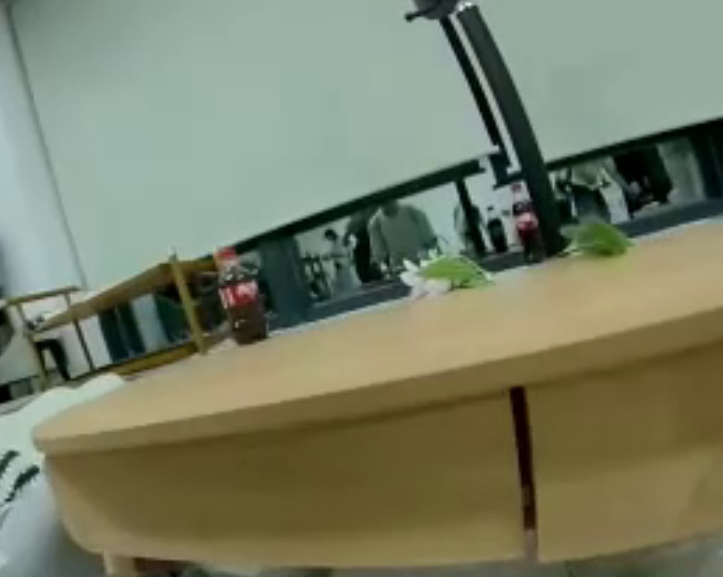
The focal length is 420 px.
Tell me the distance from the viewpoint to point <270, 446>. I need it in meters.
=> 0.262 m
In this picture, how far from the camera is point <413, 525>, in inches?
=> 10.2 in
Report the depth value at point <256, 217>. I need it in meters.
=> 1.546 m
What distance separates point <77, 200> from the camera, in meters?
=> 1.662 m
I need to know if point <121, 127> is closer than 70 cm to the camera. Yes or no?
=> no
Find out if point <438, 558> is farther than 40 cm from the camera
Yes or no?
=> no
